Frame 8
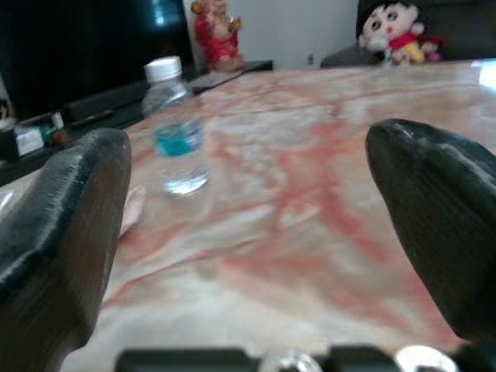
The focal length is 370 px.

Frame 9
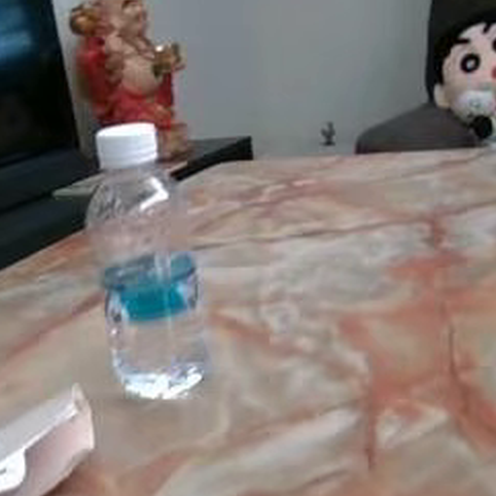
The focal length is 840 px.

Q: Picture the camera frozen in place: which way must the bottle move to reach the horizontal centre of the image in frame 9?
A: right
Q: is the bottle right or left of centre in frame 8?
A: left
